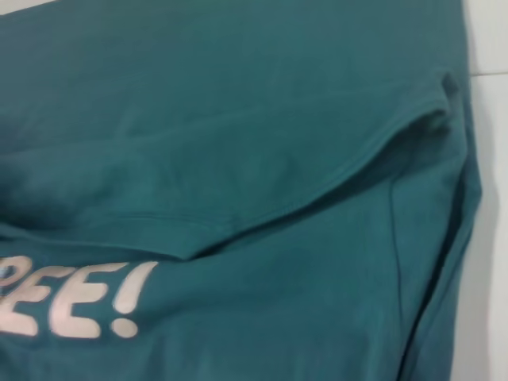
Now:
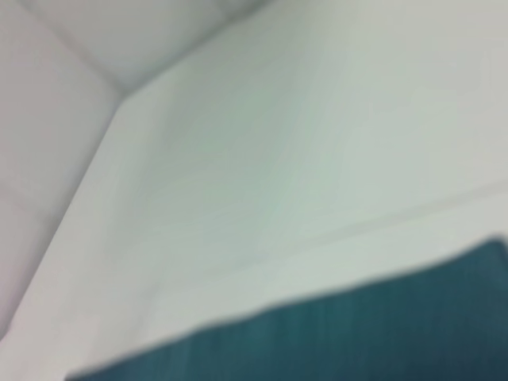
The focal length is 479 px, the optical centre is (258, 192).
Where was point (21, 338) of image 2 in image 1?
out of view
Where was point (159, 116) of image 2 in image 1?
out of view
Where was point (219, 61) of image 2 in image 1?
out of view
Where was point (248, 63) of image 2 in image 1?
out of view
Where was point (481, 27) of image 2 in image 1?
out of view
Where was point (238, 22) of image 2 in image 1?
out of view
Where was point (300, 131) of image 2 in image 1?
out of view
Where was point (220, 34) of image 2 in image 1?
out of view
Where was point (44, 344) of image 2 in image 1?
out of view
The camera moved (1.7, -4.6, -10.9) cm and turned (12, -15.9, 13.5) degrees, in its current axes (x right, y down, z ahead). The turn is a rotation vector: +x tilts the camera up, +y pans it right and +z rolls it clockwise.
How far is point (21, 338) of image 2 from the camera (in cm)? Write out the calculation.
Same point in image 1: out of view, so can't triangulate
Depth ≈ 78.1 cm
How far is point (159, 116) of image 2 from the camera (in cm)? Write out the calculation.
Same point in image 1: out of view, so can't triangulate
Depth ≈ 95.9 cm
